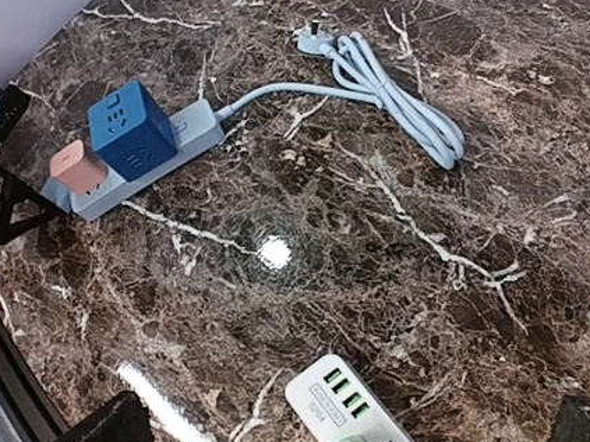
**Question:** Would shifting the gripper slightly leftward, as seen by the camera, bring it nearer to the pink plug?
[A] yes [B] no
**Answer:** A

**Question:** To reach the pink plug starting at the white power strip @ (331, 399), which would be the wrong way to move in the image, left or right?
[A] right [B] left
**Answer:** A

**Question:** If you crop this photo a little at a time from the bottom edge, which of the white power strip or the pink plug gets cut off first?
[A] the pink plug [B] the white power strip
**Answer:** B

